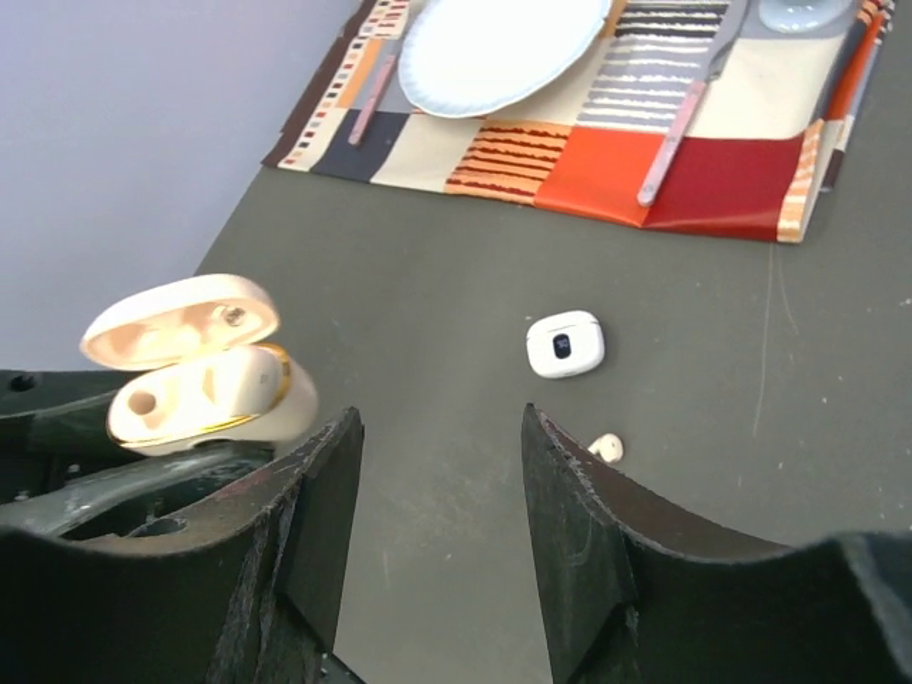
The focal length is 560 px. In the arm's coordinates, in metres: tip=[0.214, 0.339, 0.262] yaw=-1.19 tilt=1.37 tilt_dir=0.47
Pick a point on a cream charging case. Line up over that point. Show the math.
Cream charging case: pixel (217, 384)
Spot straight below the gripper: (609, 543)
Offset right in the image ≈ -0.047 m
Offset up in the image ≈ 0.007 m
Image right, in the arm's axes = (cos(yaw), sin(yaw)) = (cos(-1.19), sin(-1.19)) = (0.372, -0.928)
Image up, in the arm's axes = (-sin(yaw), cos(yaw)) = (0.928, 0.372)
Move = offset right × image right + offset up × image up = -0.047 × (0.372, -0.928) + 0.007 × (0.928, 0.372) = (-0.011, 0.046) m
Target = tip + move = (0.214, 0.339) + (-0.011, 0.046) = (0.203, 0.385) m
Distance to move = √((-0.011)² + 0.046²) = 0.047 m
Already lined up (within 0.02 m)? 0.047 ≥ 0.02, so no
